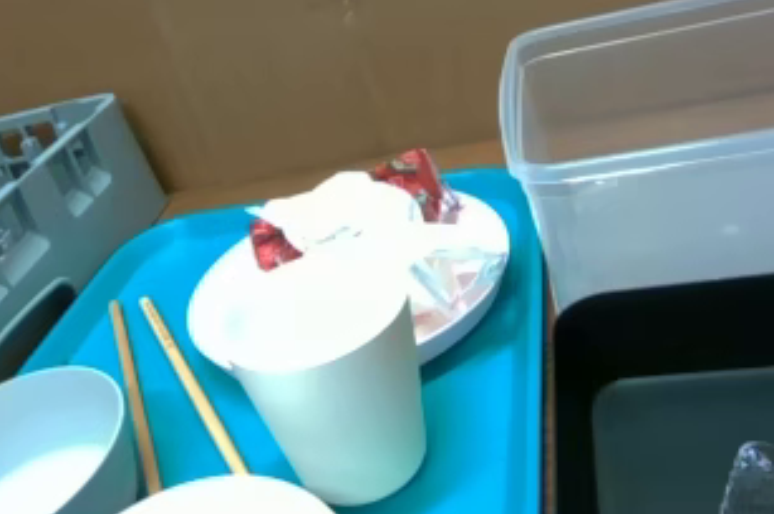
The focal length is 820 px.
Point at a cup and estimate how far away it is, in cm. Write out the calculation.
Location: (326, 364)
Edges: (244, 388), (417, 365)
Size in pixels = √((417 − 244)² + (388 − 365)²) = 175 px
Actual size ≈ 6.8 cm
Distance from the camera = focal length × actual size ÷ size in pixels = 820 × 6.8 ÷ 175 = 31.9 cm
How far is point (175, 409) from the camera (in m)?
0.429
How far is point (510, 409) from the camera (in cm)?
36.1
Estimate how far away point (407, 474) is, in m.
0.337
